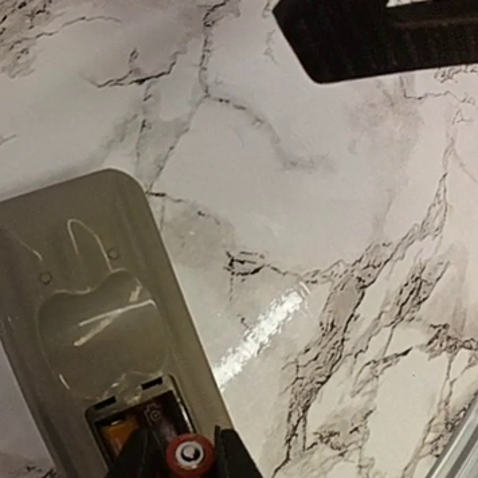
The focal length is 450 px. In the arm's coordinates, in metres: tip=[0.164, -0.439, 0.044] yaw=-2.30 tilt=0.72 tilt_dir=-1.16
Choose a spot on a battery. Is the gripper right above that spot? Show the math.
Battery: at (188, 458)
Spot straight below the gripper: (184, 449)
Gap right in the image ≈ -0.002 m
Gap up in the image ≈ 0.001 m
Image right, in the arm's axes = (cos(yaw), sin(yaw)) = (cos(-2.30), sin(-2.30)) = (-0.666, -0.746)
Image up, in the arm's axes = (-sin(yaw), cos(yaw)) = (0.746, -0.666)
Move = gap right · image right + gap up · image up = -0.002 · (-0.666, -0.746) + 0.001 · (0.746, -0.666) = (0.002, 0.001) m
New position = tip + move = (0.164, -0.439) + (0.002, 0.001) = (0.166, -0.438) m
Distance to move = √(0.002² + 0.001²) = 0.002 m
Lined up (within 0.02 m)? 0.002 < 0.02, so yes
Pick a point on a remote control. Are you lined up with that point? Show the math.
Remote control: at (85, 300)
Spot straight below the gripper: (184, 449)
Gap right in the image ≈ -0.020 m
Gap up in the image ≈ 0.034 m
Image right, in the arm's axes = (cos(yaw), sin(yaw)) = (cos(-2.30), sin(-2.30)) = (-0.666, -0.746)
Image up, in the arm's axes = (-sin(yaw), cos(yaw)) = (0.746, -0.666)
Move = gap right · image right + gap up · image up = -0.020 · (-0.666, -0.746) + 0.034 · (0.746, -0.666) = (0.039, -0.008) m
New position = tip + move = (0.164, -0.439) + (0.039, -0.008) = (0.203, -0.447) m
Distance to move = √(0.039² + (-0.008)²) = 0.040 m
Lined up (within 0.02 m)? 0.040 ≥ 0.02, so no
